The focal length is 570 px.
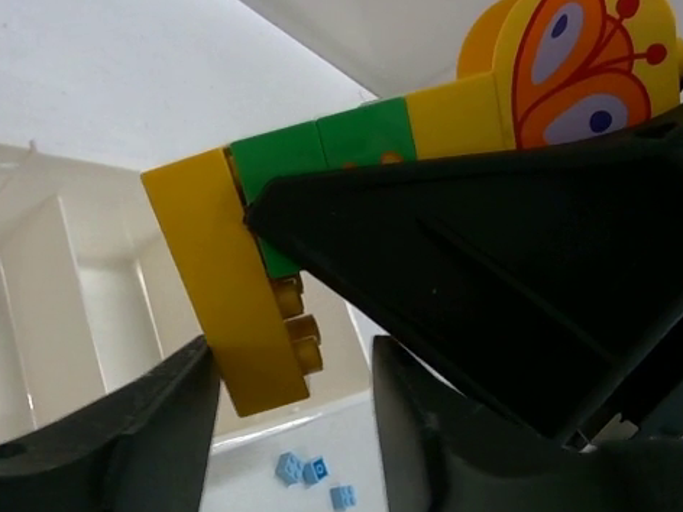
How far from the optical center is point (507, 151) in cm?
11.7

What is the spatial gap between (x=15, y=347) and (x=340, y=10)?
632mm

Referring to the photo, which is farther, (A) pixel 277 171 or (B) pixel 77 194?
(B) pixel 77 194

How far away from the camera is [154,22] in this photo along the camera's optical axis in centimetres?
49.9

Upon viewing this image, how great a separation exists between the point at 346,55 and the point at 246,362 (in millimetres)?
772

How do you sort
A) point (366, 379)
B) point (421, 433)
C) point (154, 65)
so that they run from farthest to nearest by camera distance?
point (154, 65), point (366, 379), point (421, 433)

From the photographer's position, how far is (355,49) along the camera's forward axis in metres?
0.84

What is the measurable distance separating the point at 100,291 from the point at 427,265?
0.27m

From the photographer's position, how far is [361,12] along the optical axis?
775mm

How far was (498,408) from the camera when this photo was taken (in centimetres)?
11.9

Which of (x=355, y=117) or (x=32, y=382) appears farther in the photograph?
(x=32, y=382)

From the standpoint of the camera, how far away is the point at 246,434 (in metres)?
0.26

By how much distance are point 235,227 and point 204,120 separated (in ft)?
1.30

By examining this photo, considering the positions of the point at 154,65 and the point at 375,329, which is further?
the point at 375,329

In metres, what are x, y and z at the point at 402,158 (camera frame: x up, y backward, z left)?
(0.021, -0.123, -0.013)

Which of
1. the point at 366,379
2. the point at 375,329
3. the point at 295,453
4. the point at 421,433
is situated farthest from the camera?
the point at 375,329

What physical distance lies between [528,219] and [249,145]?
0.06 metres

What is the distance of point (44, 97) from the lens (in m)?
0.36

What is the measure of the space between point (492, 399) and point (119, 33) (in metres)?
0.45

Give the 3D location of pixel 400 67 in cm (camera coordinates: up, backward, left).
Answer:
(29.5, -90.4, -9.1)

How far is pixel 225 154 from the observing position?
4.89 inches

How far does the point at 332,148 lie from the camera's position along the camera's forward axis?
123 mm

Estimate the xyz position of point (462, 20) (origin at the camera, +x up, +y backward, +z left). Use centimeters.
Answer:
(34.2, -84.3, -17.6)
